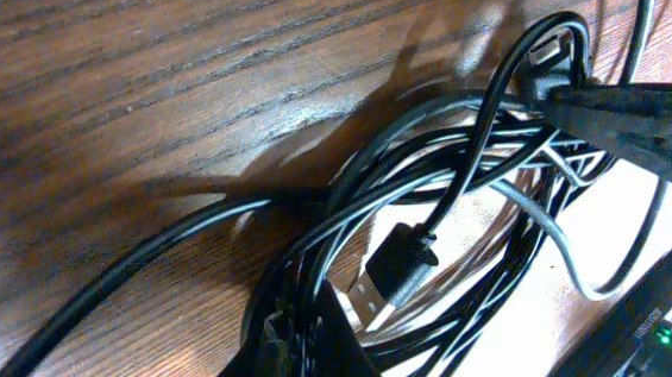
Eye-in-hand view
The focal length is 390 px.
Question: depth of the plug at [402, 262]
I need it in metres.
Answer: Approximately 0.094 metres

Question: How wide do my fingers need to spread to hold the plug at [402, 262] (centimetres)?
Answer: Approximately 1.3 centimetres

